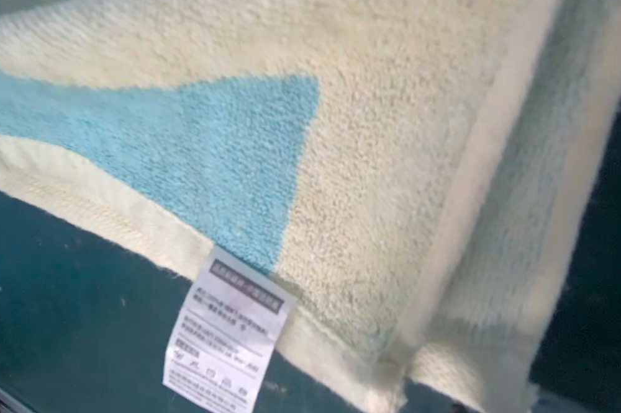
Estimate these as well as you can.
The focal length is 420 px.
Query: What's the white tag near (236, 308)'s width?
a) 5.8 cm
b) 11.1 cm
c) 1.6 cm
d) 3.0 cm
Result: d) 3.0 cm
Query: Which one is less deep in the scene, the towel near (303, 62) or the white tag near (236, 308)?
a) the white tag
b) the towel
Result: b) the towel
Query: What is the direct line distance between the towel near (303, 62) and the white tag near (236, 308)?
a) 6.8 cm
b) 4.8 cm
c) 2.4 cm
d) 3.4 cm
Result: a) 6.8 cm
